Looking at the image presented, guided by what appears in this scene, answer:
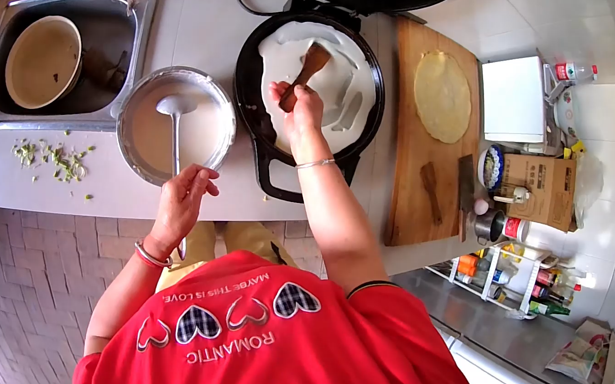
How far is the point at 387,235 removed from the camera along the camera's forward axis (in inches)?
30.17

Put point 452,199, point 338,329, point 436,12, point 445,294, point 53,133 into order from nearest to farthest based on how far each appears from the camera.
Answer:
point 338,329 → point 53,133 → point 436,12 → point 452,199 → point 445,294

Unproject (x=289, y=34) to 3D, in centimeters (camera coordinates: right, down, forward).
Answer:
(-3.3, -33.1, 52.5)

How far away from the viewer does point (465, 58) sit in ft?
2.640

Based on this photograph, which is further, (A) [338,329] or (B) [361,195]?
(B) [361,195]

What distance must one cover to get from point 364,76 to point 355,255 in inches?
16.77

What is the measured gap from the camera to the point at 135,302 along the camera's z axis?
0.310m

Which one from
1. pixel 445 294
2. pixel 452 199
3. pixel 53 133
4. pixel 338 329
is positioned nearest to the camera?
pixel 338 329

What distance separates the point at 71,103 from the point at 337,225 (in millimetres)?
700

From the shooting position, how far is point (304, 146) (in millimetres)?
440

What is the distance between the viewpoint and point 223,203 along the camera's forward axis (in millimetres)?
575

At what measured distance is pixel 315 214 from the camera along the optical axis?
431 mm

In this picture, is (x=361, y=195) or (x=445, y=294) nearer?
(x=361, y=195)

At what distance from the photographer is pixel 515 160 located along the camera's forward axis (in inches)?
38.04

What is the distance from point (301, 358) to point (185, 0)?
2.226 ft

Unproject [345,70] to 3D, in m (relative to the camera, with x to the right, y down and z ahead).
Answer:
(0.090, -0.275, 0.592)

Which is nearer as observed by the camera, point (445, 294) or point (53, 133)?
point (53, 133)

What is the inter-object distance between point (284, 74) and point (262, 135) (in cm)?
13.6

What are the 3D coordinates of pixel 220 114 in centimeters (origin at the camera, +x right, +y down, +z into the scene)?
(-16.9, -14.9, 51.4)

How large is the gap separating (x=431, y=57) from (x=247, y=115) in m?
0.602

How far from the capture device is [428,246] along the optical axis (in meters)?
1.311

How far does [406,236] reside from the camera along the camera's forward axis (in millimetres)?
794

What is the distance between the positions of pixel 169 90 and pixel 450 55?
33.55 inches
